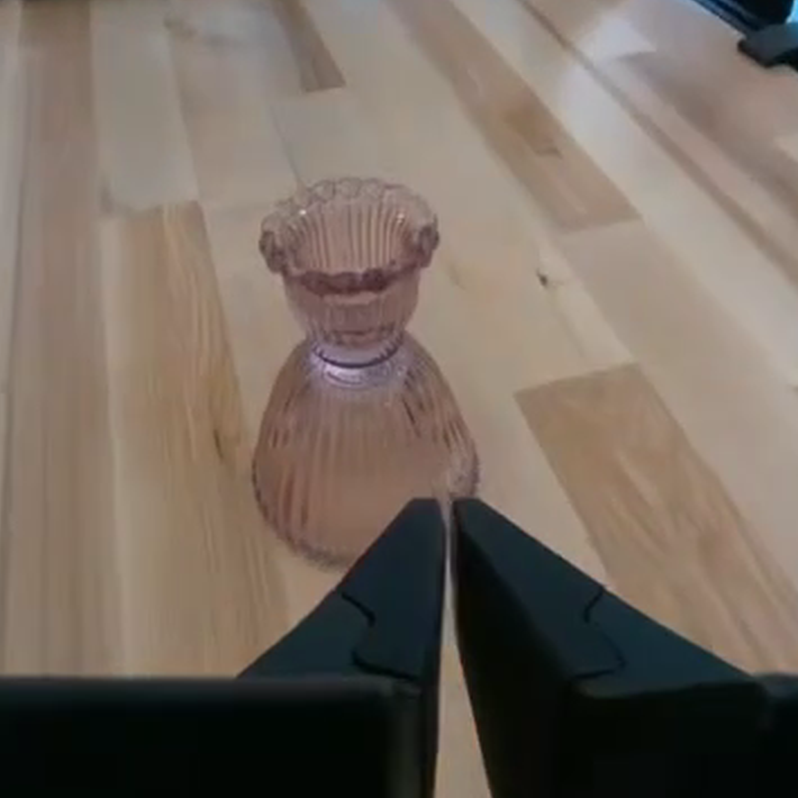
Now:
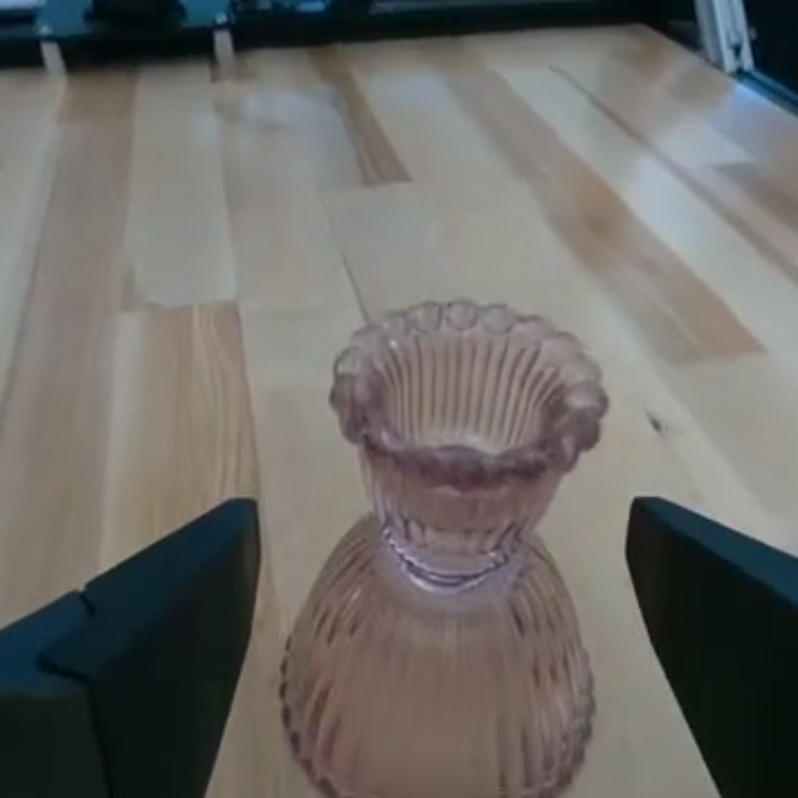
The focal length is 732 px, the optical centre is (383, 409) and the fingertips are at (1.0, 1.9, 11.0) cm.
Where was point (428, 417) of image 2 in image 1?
[330, 257]
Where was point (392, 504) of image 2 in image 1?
[310, 317]
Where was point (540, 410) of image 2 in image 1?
[402, 246]
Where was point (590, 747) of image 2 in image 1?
[477, 491]
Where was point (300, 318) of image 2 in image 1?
[253, 210]
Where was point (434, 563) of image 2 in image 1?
[344, 355]
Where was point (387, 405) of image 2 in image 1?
[301, 251]
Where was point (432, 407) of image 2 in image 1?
[333, 251]
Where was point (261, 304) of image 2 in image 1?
[221, 201]
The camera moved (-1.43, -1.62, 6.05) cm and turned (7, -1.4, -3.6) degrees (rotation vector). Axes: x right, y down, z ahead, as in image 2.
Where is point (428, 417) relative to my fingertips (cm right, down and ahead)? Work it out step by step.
In image 1: (330, 257)
Lens distortion: small
Without the rotation = (330, 257) rotated by (-7, 1.4, 3.6) degrees = (355, 346)
Disparity in x = 355 - 428 = -73 px
Pixels from centre = 355 - 383 = -28 px
Depth = (focal length * move right - pixels from centre * move ahead) / disparity = (732 * (-1.43) - (-28) * 6.05) / (-73) = (-1046.76 - (-169.4)) / (-73) = -877.36 / (-73) = 12.0 cm
Right of the camera = (x - centre x) * depth / focal length = (428 - 383) * 12.0 / 732 = 0.7 cm
Down from the camera = (y - centre y) * depth / focal length = (417 - 409) * 12.0 / 732 = 0.1 cm
From the fingertips = (right, down, depth) - fingertips = (0.7, 0.1, 12.0) - (1.0, 1.9, 11.0) = (-0.3, -1.8, 1.0) cm
Between the fingers? no
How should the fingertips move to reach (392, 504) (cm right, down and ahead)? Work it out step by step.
In image 1: (310, 317)
Lens distortion: small
Without the rotation = (310, 317) rotated by (-7, 1.4, 3.6) degrees = (332, 403)
Disparity in y = 403 - 504 = -101 px
Pixels from centre = 403 - 409 = -6 px
Depth = (focal length * move down - pixels from centre * move ahead) / disparity = (732 * (-1.62) - (-6) * 6.05) / (-101) = (-1185.84 - (-36.3)) / (-101) = -1149.54 / (-101) = 11.4 cm
Right of the camera = (x - centre x) * depth / focal length = (392 - 383) * 11.4 / 732 = 0.1 cm
Down from the camera = (y - centre y) * depth / focal length = (504 - 409) * 11.4 / 732 = 1.5 cm
From the fingertips = (right, down, depth) - fingertips = (0.1, 1.5, 11.4) - (1.0, 1.9, 11.0) = (-0.9, -0.4, 0.4) cm
Between the fingers? maybe
